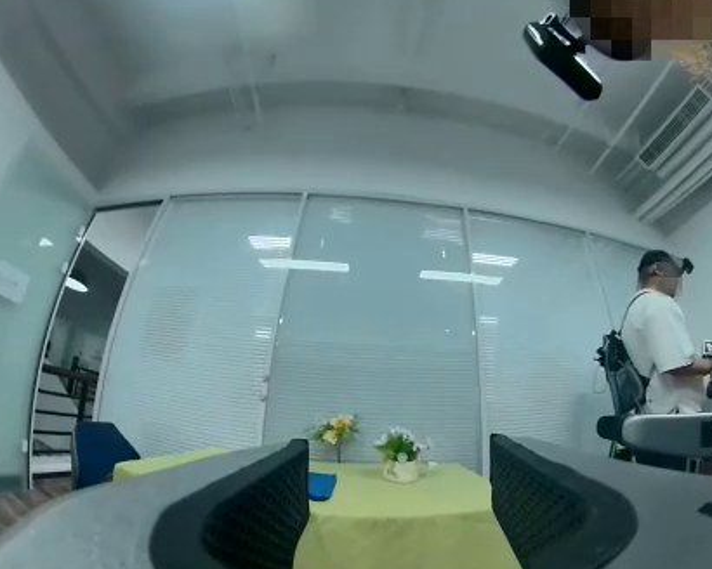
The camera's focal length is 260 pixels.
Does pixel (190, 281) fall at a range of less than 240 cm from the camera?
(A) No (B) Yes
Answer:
B
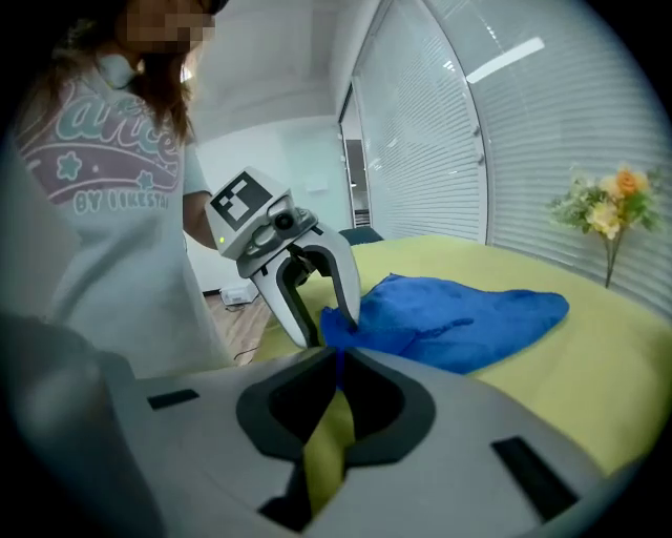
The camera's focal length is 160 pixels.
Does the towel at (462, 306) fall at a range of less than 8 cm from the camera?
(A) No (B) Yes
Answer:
A
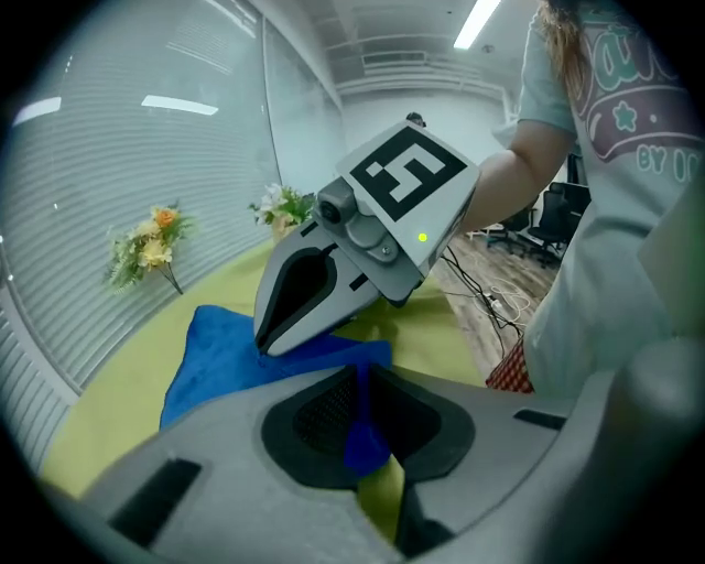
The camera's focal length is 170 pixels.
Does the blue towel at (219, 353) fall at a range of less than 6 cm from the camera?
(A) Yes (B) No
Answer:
B
